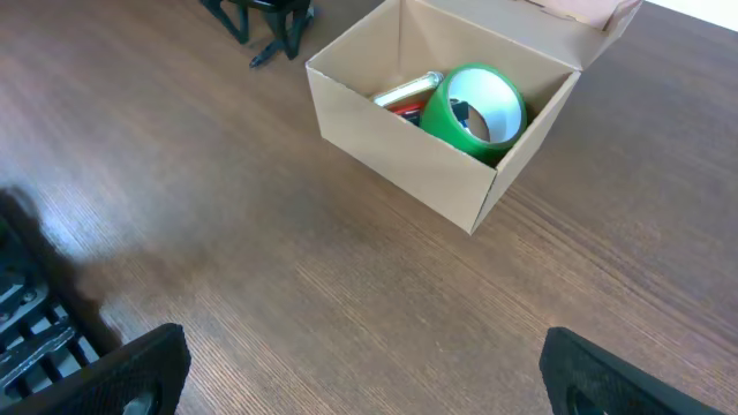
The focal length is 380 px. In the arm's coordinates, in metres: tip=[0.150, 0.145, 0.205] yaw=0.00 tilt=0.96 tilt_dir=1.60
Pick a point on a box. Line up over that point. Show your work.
Box: pixel (419, 36)
Going straight down, the gripper lands at: (377, 397)
Error right in the image ≈ 0.046 m
Error up in the image ≈ 0.338 m
Image right, in the arm's axes = (cos(yaw), sin(yaw)) = (cos(0.00), sin(0.00)) = (1.000, 0.000)
Image up, in the arm's axes = (-sin(yaw), cos(yaw)) = (0.000, 1.000)
Move = error right · image right + error up · image up = 0.046 · (1.000, 0.000) + 0.338 · (0.000, 1.000) = (0.046, 0.338) m
New position = tip + move = (0.150, 0.145) + (0.046, 0.338) = (0.196, 0.483) m
Length of the move = √(0.046² + 0.338²) = 0.341 m
Lined up before moving (within 0.02 m)? 0.341 ≥ 0.02, so no
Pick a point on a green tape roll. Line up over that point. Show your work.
Green tape roll: pixel (475, 84)
Going straight down, the gripper lands at: (377, 397)
Error right in the image ≈ 0.098 m
Error up in the image ≈ 0.272 m
Image right, in the arm's axes = (cos(yaw), sin(yaw)) = (cos(0.00), sin(0.00)) = (1.000, 0.000)
Image up, in the arm's axes = (-sin(yaw), cos(yaw)) = (0.000, 1.000)
Move = error right · image right + error up · image up = 0.098 · (1.000, 0.000) + 0.272 · (0.000, 1.000) = (0.098, 0.272) m
New position = tip + move = (0.150, 0.145) + (0.098, 0.272) = (0.248, 0.417) m
Length of the move = √(0.098² + 0.272²) = 0.289 m
Lined up before moving (within 0.02 m)? 0.289 ≥ 0.02, so no
